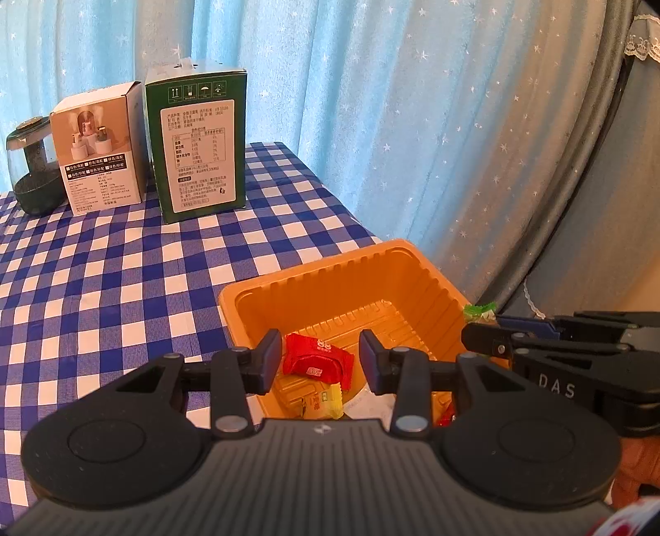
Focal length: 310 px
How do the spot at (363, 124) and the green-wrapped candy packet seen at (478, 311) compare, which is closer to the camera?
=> the green-wrapped candy packet seen at (478, 311)
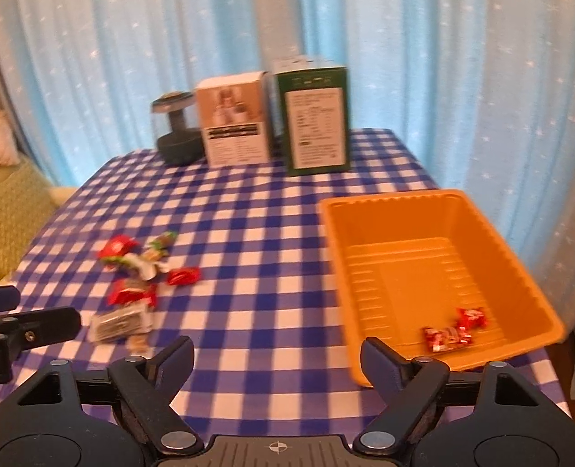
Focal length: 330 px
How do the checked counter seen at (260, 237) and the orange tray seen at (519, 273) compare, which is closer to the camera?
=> the orange tray
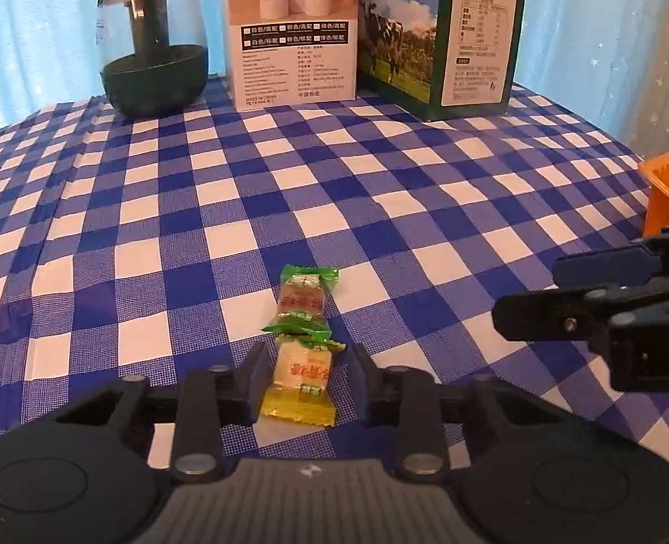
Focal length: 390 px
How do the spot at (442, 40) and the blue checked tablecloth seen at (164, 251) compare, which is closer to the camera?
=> the blue checked tablecloth seen at (164, 251)
